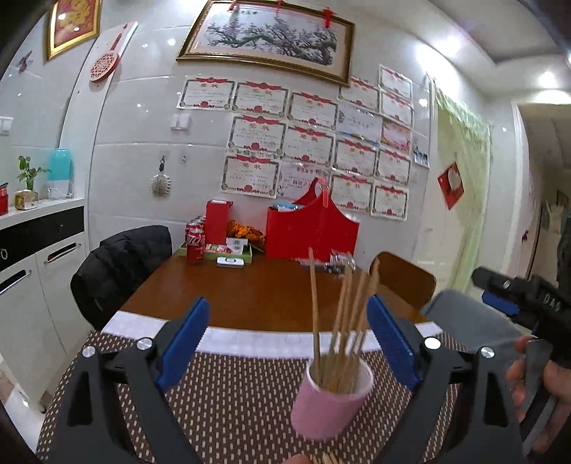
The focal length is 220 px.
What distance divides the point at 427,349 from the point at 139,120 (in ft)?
4.294

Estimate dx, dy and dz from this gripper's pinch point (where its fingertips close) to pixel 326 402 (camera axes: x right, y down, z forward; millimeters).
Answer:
(40, 129, 42)

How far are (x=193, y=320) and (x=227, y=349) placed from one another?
0.311 meters

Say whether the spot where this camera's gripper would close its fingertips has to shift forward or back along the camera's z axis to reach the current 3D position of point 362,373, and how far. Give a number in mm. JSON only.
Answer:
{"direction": "forward", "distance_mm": 85}

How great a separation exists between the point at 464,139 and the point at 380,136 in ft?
3.078

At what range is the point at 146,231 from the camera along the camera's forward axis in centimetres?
68.7

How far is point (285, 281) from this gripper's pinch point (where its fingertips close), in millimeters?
594

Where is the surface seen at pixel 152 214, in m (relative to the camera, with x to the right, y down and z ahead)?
(-0.679, -0.122, 0.963)

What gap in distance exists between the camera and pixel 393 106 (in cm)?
105.6

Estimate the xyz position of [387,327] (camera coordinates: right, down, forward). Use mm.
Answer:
(46, 40, 87)

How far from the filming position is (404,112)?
1.076m

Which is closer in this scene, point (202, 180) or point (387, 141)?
point (202, 180)

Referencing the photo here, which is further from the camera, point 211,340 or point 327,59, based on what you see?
point 327,59

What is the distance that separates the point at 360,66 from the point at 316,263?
1.176 meters

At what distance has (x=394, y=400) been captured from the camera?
257 millimetres

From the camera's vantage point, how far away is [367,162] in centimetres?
111.1

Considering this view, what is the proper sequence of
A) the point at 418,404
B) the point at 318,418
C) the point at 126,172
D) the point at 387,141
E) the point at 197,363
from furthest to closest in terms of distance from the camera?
the point at 387,141, the point at 126,172, the point at 197,363, the point at 318,418, the point at 418,404

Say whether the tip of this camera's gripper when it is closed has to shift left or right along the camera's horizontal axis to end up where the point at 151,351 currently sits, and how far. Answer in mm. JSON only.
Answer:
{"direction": "left", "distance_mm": 50}

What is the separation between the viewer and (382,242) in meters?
1.247

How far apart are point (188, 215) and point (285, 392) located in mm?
935

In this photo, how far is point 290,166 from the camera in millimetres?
1045

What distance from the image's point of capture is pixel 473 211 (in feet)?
4.835

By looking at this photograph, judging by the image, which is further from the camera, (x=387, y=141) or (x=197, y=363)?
(x=387, y=141)

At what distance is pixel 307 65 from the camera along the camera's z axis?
91.3cm

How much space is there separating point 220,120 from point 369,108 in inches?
32.26

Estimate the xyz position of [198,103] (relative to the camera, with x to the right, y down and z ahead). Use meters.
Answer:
(-0.439, -0.673, 0.883)

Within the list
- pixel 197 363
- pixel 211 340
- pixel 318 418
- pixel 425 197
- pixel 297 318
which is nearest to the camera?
pixel 318 418
